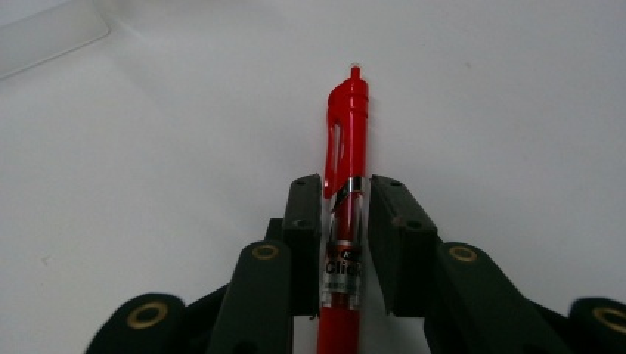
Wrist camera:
Camera distance of the spot at pixel (16,310)? Use millimeters.
That's 103 mm.

Not the pixel distance, the real one: how far is the spot at pixel (244,276) from the spot at pixel (16,310)? Use millimeters.
My estimate is 97 mm.

How far back from the lens is the spot at pixel (244,276)? Use millimeters.
About 59 mm from the camera.

Depth reading at the spot at pixel (105,152)? Use millimeters.
I'd say 127 mm.

Depth estimate for the spot at pixel (185,160), please. Use millimeters.
The depth is 125 mm.

